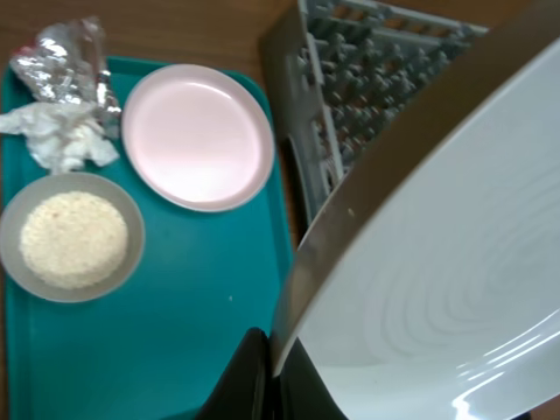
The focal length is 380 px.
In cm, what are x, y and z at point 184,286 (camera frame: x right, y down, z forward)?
(-10.7, 8.6, 42.3)

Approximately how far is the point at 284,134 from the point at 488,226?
1.403 feet

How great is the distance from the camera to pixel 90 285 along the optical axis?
367mm

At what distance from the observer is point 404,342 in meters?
0.134

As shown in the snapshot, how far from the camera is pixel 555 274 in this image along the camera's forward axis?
143 millimetres

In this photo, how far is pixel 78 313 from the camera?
0.368 meters

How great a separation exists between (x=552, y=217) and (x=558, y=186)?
16 mm

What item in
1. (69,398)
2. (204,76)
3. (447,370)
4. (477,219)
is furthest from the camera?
(204,76)

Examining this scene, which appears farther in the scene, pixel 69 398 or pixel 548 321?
pixel 69 398

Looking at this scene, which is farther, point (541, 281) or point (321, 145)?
point (321, 145)

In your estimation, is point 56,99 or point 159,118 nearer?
point 56,99

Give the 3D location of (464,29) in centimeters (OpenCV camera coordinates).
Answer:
(31.6, -30.9, 65.2)

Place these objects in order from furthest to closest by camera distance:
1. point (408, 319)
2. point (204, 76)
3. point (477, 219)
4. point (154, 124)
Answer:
point (204, 76)
point (154, 124)
point (408, 319)
point (477, 219)

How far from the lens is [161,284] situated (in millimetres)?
411

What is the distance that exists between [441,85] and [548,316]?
148 mm

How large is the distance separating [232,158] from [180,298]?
0.600ft

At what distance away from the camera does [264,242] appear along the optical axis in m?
0.483

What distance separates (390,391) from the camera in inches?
5.92

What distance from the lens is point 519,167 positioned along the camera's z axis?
9.4 centimetres

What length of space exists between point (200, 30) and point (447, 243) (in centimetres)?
50.3

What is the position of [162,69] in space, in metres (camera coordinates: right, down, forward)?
(-0.139, -0.167, 0.445)

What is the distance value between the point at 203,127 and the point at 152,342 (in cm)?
25.7

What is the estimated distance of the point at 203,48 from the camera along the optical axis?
0.508 meters
